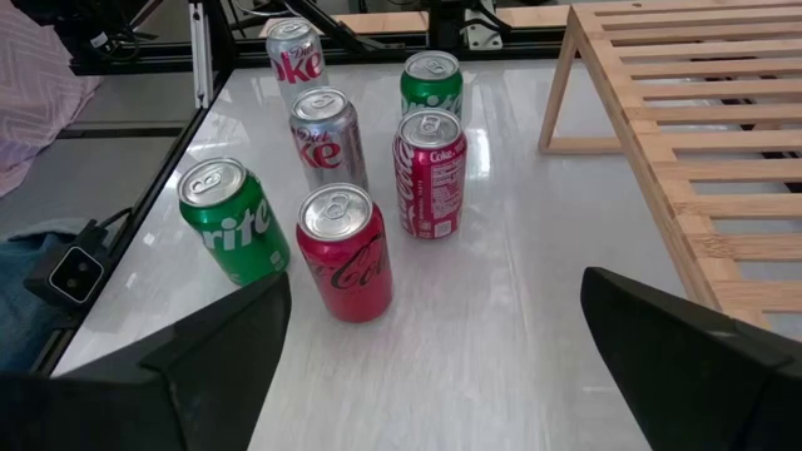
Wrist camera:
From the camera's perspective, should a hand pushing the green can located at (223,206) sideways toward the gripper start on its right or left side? left
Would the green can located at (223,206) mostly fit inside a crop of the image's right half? no
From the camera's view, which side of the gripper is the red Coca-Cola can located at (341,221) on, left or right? left
